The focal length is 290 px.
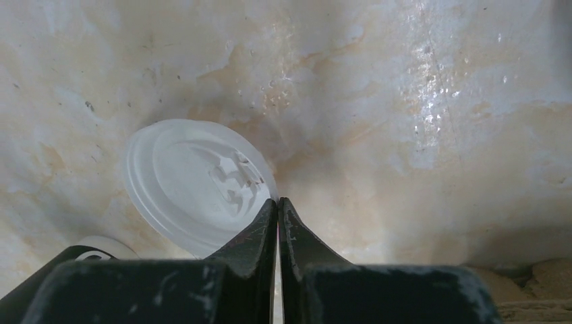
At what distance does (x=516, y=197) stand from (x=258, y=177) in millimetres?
129

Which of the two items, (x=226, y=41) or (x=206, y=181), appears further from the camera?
(x=206, y=181)

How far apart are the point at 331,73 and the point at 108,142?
136mm

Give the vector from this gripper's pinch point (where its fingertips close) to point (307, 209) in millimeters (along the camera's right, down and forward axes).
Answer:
(16, 6, 21)

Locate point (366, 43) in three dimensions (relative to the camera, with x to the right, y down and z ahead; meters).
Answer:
(0.033, -0.049, 0.119)

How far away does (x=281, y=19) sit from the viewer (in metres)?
0.12

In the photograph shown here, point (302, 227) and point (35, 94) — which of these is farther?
point (35, 94)

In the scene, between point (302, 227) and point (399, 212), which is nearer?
point (302, 227)

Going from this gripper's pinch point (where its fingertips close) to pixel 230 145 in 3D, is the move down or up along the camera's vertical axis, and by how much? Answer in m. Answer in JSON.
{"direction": "up", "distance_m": 0.030}

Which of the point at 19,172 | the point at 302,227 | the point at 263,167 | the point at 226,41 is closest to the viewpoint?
the point at 302,227

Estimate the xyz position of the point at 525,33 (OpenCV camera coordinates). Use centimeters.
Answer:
(8.9, -4.9, 10.7)

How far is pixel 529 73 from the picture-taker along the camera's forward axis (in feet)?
0.37

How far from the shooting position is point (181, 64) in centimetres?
13.9

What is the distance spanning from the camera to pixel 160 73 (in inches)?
5.62

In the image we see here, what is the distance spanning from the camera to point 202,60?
13.6cm

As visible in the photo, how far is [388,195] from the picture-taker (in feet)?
0.51

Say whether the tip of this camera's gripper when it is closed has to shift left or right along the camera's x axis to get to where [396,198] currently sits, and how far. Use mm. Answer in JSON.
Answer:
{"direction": "right", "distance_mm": 63}

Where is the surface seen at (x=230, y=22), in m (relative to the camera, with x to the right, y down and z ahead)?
(-0.024, -0.061, 0.125)

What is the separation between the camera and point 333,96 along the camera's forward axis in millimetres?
133

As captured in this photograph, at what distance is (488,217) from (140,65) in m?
0.19

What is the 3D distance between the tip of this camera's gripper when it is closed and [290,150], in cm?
2.8

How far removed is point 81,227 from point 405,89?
9.55 inches

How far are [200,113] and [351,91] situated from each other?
0.250ft

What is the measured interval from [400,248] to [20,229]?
295 mm

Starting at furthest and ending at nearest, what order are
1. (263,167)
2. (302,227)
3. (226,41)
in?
(263,167), (226,41), (302,227)

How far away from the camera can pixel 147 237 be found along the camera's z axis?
21.2 centimetres

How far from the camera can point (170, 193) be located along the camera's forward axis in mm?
180
